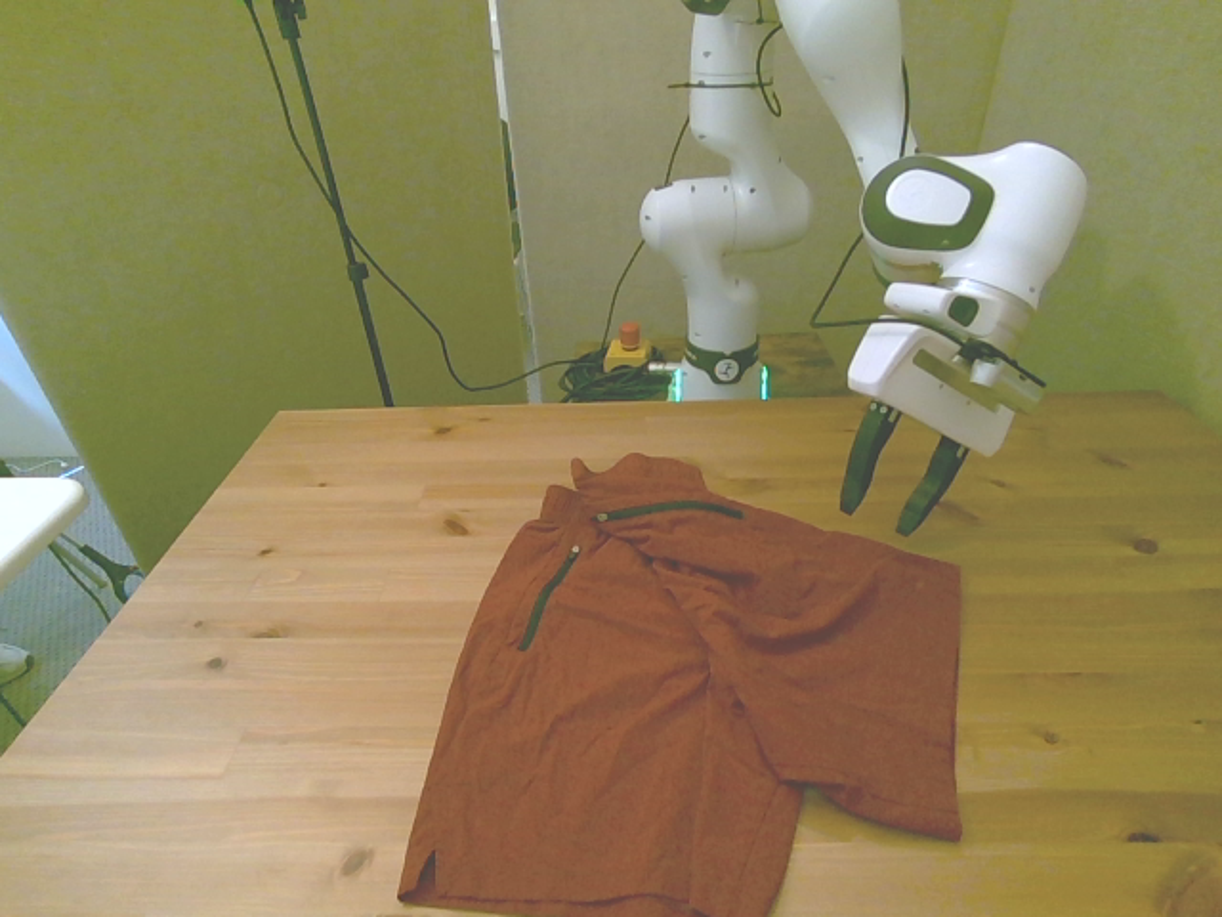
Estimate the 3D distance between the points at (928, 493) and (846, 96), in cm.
41.1
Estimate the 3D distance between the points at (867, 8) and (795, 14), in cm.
6.7
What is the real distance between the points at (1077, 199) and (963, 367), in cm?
16.0
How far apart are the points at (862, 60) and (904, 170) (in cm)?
15.6
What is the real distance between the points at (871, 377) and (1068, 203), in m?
0.216
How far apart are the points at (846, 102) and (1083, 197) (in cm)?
25.6
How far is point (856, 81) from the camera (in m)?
0.745
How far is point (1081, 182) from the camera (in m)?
0.618
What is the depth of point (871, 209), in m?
0.669
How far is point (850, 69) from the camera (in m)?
0.734
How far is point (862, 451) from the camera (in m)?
0.658
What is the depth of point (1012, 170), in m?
0.629
